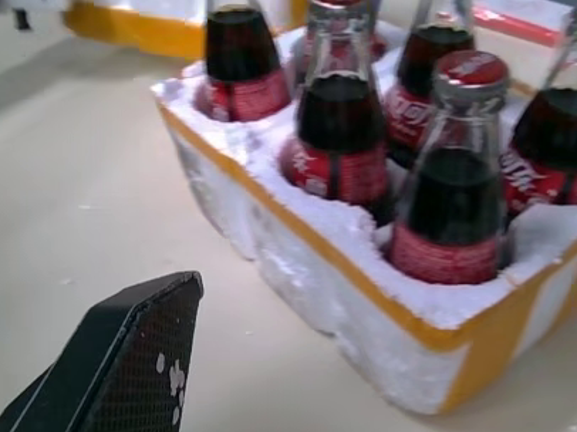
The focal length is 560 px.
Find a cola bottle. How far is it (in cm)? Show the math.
Pixel: (449, 219)
Endpoints: (442, 283), (458, 51)
Size in the image = √((458 - 442)² + (283 - 51)²) = 233 px
Real size ≈ 9.6 cm
Depth = focal length · real size / size in the image = 560 · 9.6 / 233 = 23.1 cm
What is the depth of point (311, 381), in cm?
32.1
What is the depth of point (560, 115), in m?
0.256
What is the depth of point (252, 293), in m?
0.366
